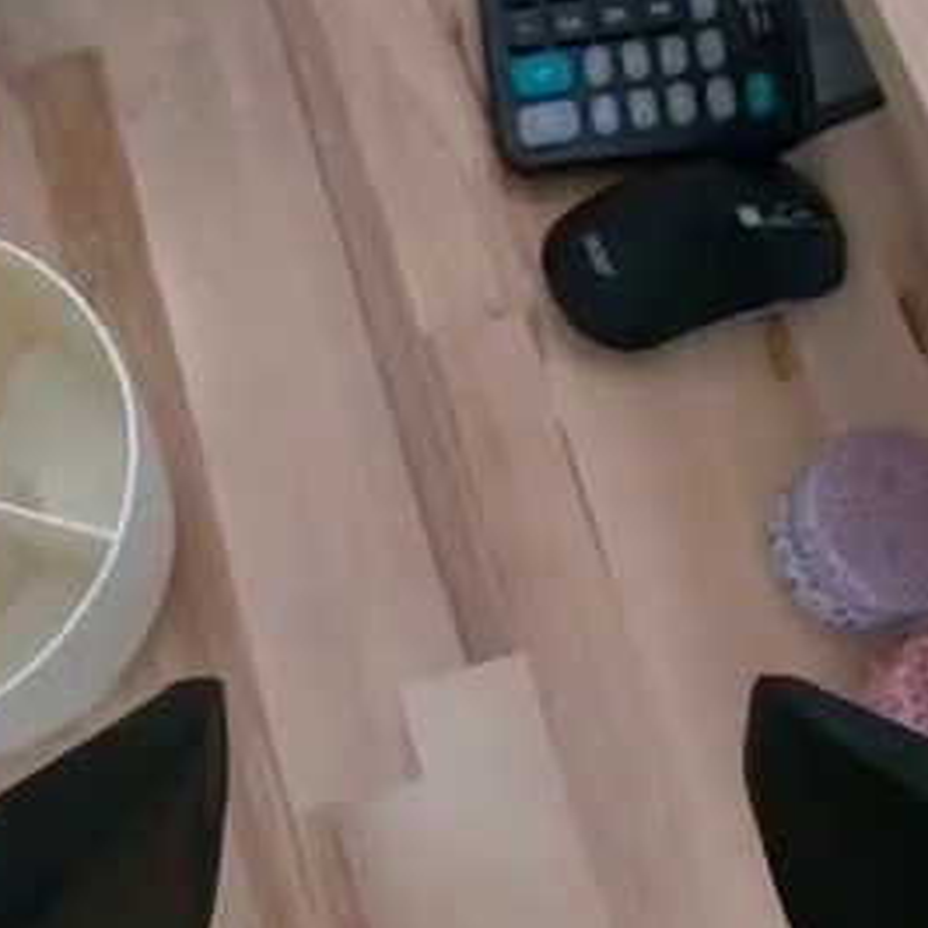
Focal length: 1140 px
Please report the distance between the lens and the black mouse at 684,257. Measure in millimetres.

It's 398 mm away.

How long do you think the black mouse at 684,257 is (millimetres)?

I make the black mouse at 684,257 about 113 mm.

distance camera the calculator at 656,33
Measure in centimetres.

Close to 43.4 cm.

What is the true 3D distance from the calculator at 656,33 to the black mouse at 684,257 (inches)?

Around 4.0 in, point to point.

